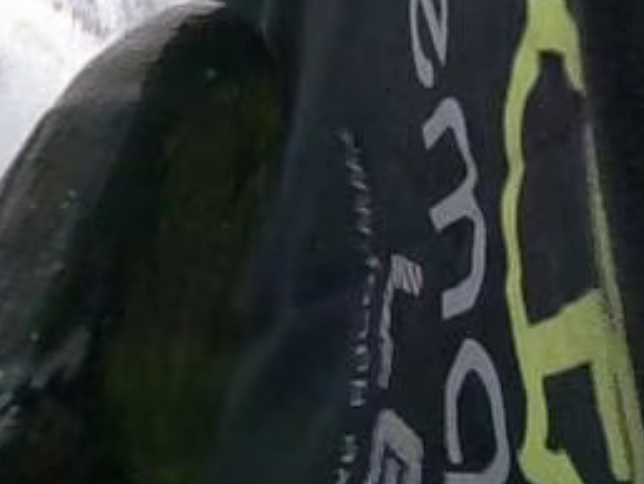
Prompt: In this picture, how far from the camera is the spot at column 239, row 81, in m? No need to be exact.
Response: 0.09 meters.

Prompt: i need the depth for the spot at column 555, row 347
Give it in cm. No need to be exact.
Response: 9 centimeters.

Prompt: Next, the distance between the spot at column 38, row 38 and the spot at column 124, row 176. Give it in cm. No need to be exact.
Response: 79 centimeters.

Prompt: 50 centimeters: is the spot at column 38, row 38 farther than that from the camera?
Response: Yes.

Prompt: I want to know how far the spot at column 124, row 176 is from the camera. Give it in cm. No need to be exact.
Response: 7 centimeters.

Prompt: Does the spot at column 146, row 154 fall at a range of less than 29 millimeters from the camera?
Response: No.

